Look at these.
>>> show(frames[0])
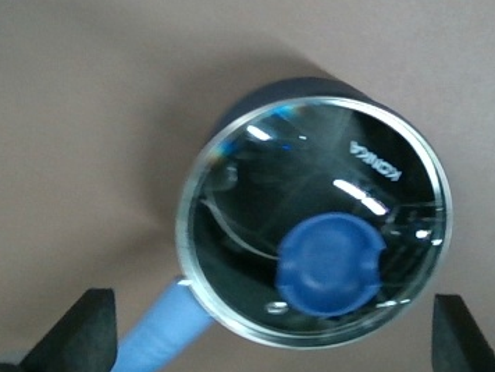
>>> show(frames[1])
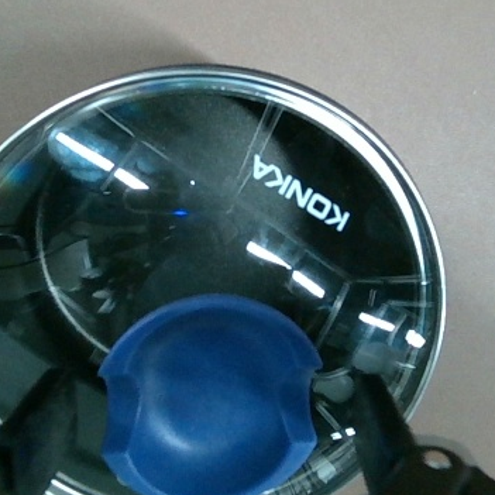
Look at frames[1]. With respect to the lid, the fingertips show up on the right side of the frame.
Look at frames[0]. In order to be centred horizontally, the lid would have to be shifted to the left.
